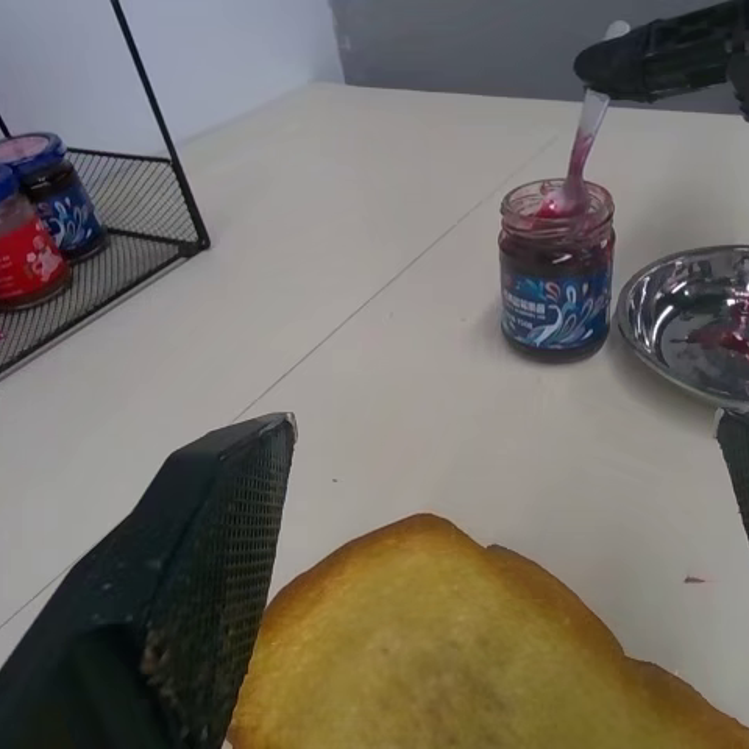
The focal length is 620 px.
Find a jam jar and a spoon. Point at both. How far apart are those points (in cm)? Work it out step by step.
Jam jar: pixel (559, 287), depth ≈ 28.5 cm
Spoon: pixel (584, 144), depth ≈ 28.6 cm
Difference in the image plane ≈ 6.8 cm
Depth difference = 28.6 - 28.5 = 0.1 cm
Distance = sqrt(difference in the image plane^2 + depth difference^2) = sqrt(6.8^2 + 0.1^2) = 6.8 cm
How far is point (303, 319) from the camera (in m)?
0.381
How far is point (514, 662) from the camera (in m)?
0.179
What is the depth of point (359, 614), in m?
0.202
